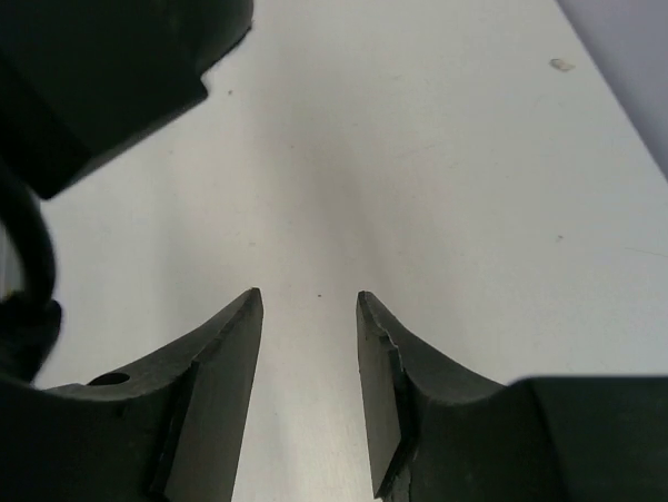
Q: How far is the surface at <600, 285> from the surface at <158, 381>? Give it in centimetres. Format: JSON
A: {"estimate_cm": 49.0}
Q: Hey, which is nearer the camera, the surface at <158, 381> or the surface at <88, 242>? Format: JSON
A: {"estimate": "surface at <158, 381>"}
Q: the depth at the surface at <260, 431>? Give it in centimetres. Format: JSON
A: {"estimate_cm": 36.5}
Q: How far do you reckon the surface at <260, 431> is from the surface at <148, 472>? Give it in centimetres. Format: JSON
A: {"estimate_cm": 32.9}
Q: Based on this photo, what's the distance between the surface at <88, 242> and the surface at <212, 125>? Give it in centimetres. Format: JSON
A: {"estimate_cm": 18.2}
Q: Check which of the surface at <519, 177> and the surface at <148, 472> is farther from the camera. Format: JSON
A: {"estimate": "surface at <519, 177>"}
Q: Please tell me the depth of the surface at <212, 125> as seen from the camera. Give it in centimetres. Format: JSON
A: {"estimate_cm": 48.8}
